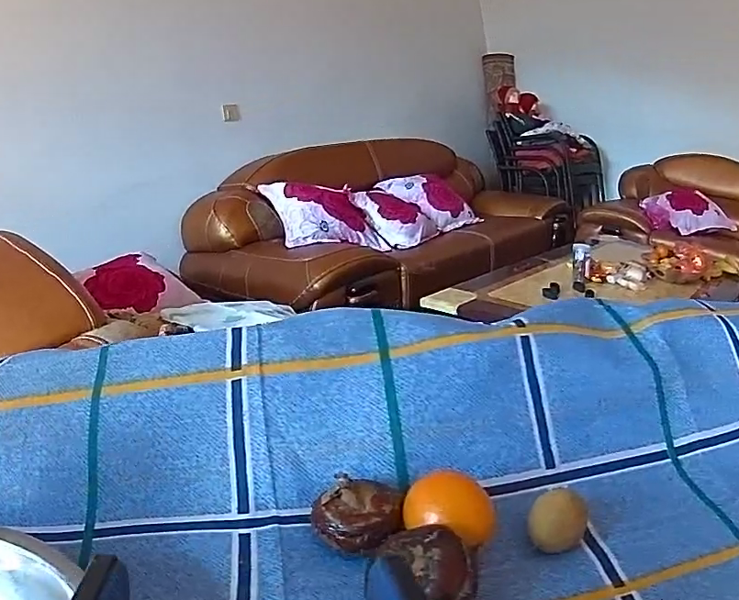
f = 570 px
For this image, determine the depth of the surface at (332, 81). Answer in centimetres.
320

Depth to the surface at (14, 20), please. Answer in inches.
74

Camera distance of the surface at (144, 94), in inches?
94

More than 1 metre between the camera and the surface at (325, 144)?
Yes.

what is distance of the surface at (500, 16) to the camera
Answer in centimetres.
420

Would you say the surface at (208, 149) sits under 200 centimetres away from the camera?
No.

